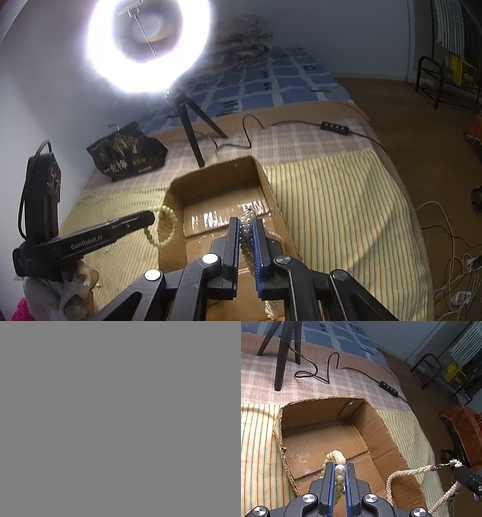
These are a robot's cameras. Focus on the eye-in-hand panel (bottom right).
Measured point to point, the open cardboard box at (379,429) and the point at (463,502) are 141.3 centimeters apart.
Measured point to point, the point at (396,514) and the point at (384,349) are 204.8 centimeters apart.
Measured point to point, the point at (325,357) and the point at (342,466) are 39.1 centimeters apart.
